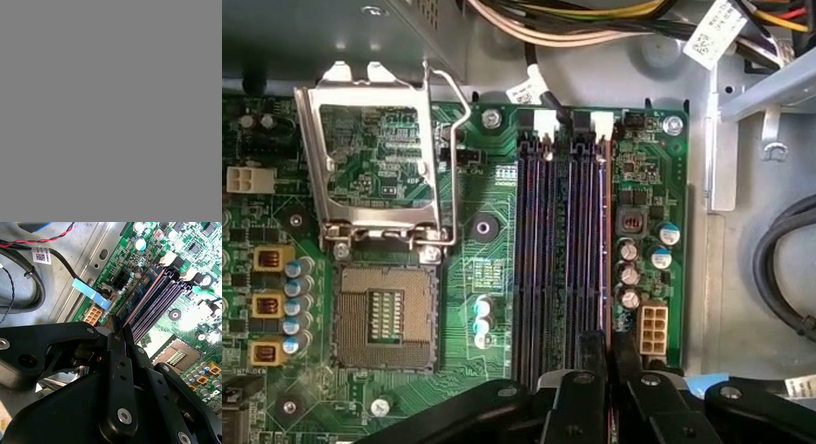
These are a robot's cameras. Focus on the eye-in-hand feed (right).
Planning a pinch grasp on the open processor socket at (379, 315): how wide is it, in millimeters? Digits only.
40
